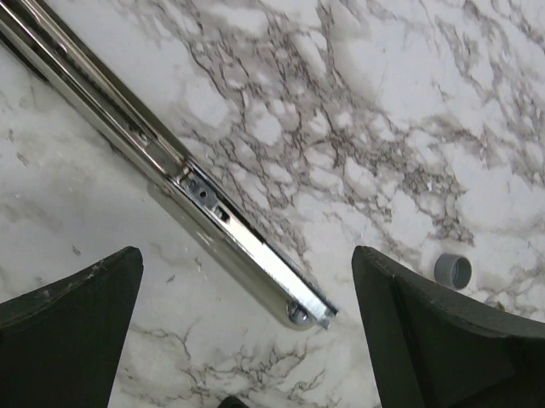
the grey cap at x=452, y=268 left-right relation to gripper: Right.
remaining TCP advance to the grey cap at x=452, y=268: 8.7 cm.
